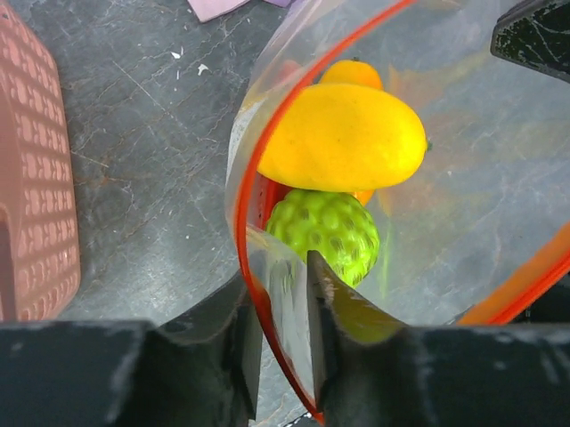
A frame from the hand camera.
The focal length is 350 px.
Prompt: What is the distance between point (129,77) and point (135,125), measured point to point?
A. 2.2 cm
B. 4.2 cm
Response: B

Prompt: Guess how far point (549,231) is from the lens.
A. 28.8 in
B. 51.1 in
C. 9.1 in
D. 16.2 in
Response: D

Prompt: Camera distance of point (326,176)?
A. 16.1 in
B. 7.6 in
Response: B

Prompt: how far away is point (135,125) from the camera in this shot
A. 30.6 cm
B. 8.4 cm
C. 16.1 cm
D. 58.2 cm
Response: A

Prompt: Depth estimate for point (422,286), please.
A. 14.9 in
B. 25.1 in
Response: A

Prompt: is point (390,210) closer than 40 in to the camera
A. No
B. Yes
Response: B

